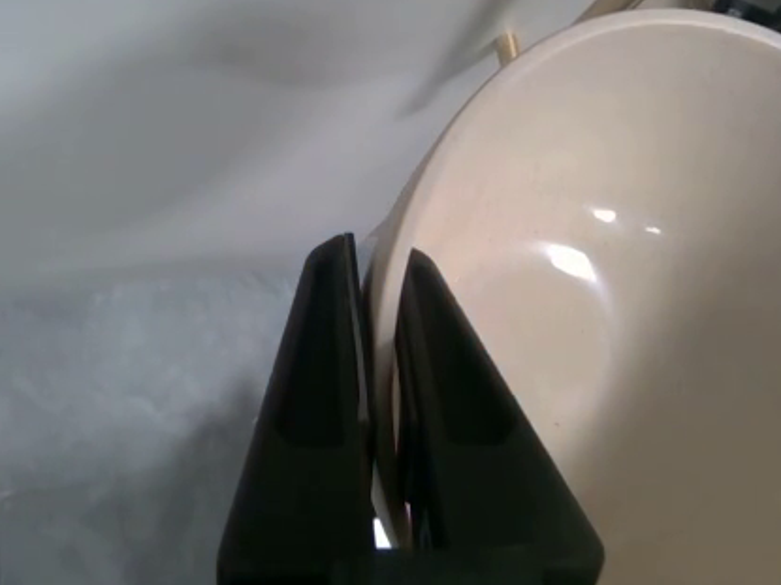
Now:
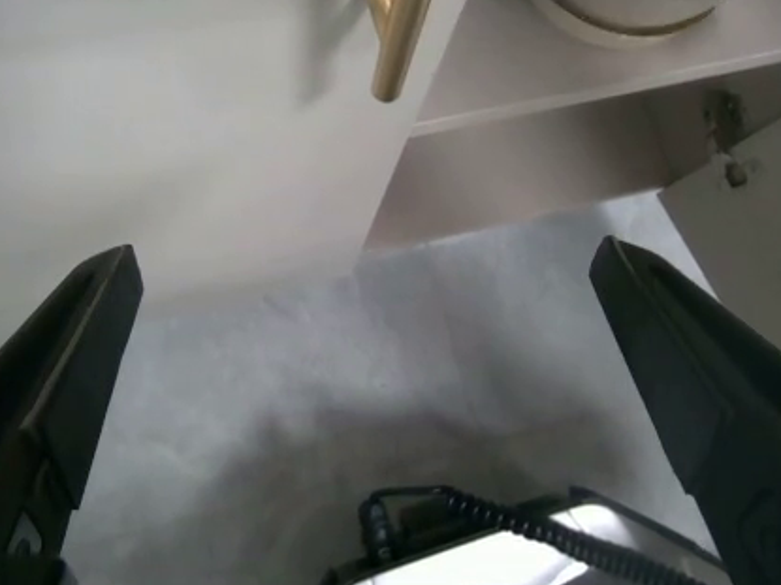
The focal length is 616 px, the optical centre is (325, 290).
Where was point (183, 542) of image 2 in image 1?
[153, 492]
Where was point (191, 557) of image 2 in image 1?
[159, 506]
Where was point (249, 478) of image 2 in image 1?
[221, 437]
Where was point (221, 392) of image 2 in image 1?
[202, 355]
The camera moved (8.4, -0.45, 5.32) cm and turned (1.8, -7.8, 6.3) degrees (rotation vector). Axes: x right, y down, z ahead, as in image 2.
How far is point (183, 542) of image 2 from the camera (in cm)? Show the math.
Same point in image 1: (153, 492)
Lens distortion: small
With the camera's turn undone = (153, 492) rotated by (-1.8, 7.8, -6.3) degrees = (263, 521)
Parallax in x = 263 - 183 = 80 px
Pixels from centre = 263 - 325 = -62 px
Depth = (focal length * move right - pixels from centre * move ahead) / parallax = (616 * 8.4 - (-62) * 5.32) / 80 = (5174.4 - (-329.84)) / 80 = 5504.24 / 80 = 68.8 cm
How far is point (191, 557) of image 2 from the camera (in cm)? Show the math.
Same point in image 1: (159, 506)
Lens distortion: small
With the camera's turn undone = (159, 506) rotated by (-1.8, 7.8, -6.3) degrees = (270, 535)
Parallax in x = 270 - 191 = 79 px
Pixels from centre = 270 - 325 = -55 px
Depth = (focal length * move right - pixels from centre * move ahead) / parallax = (616 * 8.4 - (-55) * 5.32) / 79 = (5174.4 - (-292.6)) / 79 = 5467 / 79 = 69.2 cm
